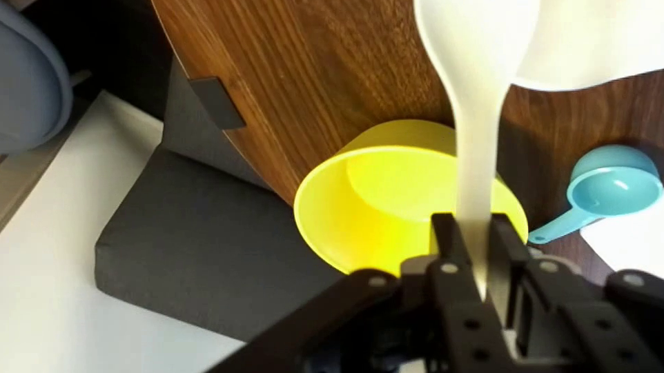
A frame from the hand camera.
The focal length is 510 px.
I need to know if the point at <561, 227> is closer than 90 centimetres to the camera. Write 1 for yes and 0 for no.
1
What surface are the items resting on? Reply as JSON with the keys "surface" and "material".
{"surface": "table", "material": "brown wood or wood-look"}
I'm wondering how far the point at <561, 227> is from the cup at <618, 186>. Measure in centimeters. Round it. Say it as you would aloud.
seven centimetres
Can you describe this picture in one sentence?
A black gripper holds a white spoon-like utensil above a wooden table with a yellow container, a light blue scoop and some white items, while a dark grey chair seat is visible beside the table.
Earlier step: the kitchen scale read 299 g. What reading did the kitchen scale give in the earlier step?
The kitchen scale read 299 g.
How far does the cup at <618, 186> lie from the point of view of this shot in centimeters? Round it. Say it as you would aloud.
thirty-five centimetres
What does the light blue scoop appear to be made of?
Smooth plastic
